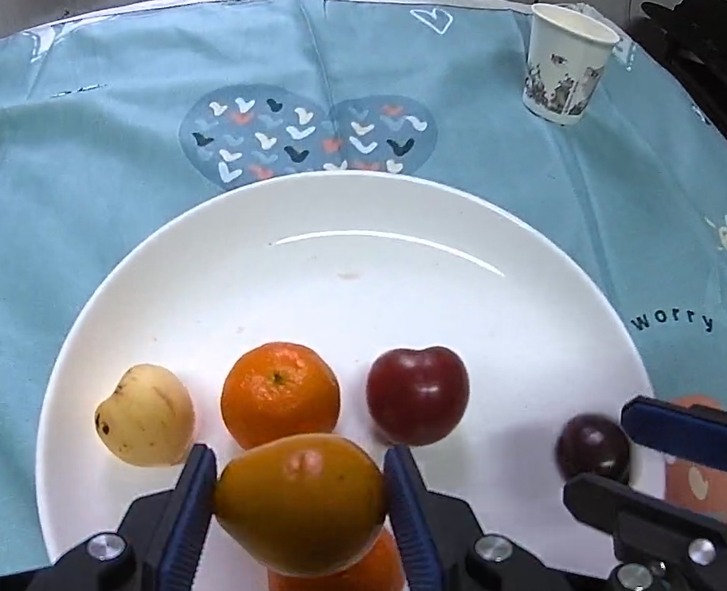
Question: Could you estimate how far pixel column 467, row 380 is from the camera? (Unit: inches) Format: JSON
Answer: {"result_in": 7.1}

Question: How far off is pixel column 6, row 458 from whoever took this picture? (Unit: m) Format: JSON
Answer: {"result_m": 0.161}

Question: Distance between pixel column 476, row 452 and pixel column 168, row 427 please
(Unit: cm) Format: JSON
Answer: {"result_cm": 12.5}

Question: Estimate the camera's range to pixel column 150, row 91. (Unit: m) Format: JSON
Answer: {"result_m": 0.299}

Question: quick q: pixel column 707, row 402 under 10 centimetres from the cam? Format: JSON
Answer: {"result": false}

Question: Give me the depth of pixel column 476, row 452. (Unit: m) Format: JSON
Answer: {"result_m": 0.196}

